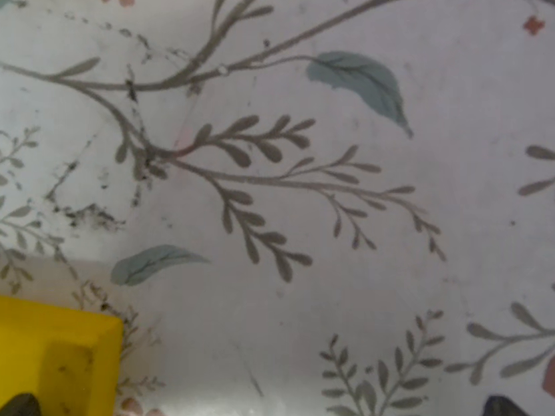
Query: Give me the depth of the point at [159, 158].
Result: Around 10.7 cm
Query: Give me the direct distance from the point at [481, 410] to the point at [218, 42].
Result: Around 10.3 cm
Query: What depth does the camera see the point at [131, 139] at?
Result: Around 10.7 cm
Query: Find the distance between the point at [417, 374] and the camera.
Result: Around 11.2 cm
Query: What's the z-distance of the point at [481, 410] from the camera?
Result: Around 11.2 cm
Query: From the point at [159, 158], how far is the point at [417, 374]?
Result: Around 7.9 cm
